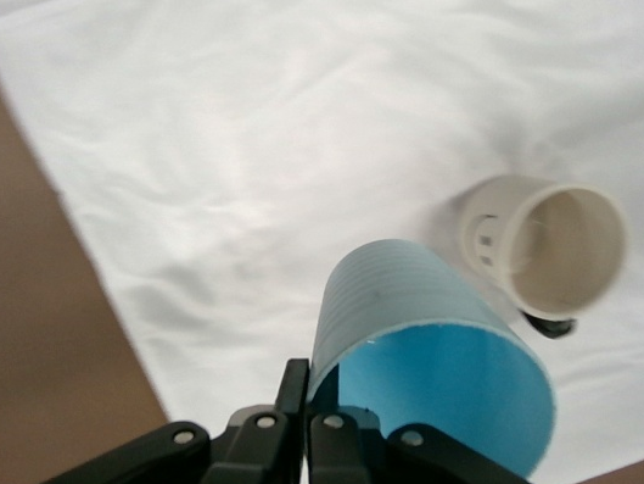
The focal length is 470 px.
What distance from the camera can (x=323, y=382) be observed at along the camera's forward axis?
14.3 centimetres

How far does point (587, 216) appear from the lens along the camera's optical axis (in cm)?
33.5

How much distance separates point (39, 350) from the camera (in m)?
0.39

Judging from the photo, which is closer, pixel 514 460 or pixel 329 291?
pixel 514 460

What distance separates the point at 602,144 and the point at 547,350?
0.604 feet

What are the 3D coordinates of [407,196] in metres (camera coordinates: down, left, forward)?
(-0.036, -0.067, 0.370)

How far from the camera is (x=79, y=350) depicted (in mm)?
390

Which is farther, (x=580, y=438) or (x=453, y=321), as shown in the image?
(x=580, y=438)

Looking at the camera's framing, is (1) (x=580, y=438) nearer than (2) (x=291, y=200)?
No

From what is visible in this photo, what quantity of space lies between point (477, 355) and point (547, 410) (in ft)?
0.15

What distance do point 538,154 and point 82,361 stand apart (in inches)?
16.01

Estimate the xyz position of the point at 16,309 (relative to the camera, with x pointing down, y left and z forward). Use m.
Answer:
(0.052, 0.237, 0.375)

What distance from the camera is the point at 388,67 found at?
33.9 centimetres

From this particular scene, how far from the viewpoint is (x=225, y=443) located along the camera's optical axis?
118 mm

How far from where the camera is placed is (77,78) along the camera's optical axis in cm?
32.5

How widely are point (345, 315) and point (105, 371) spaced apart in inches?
12.92

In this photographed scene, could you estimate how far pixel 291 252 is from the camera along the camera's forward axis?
375 mm

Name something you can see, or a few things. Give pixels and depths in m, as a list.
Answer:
- cloth [251, 113]: 0.341 m
- cup [435, 346]: 0.204 m
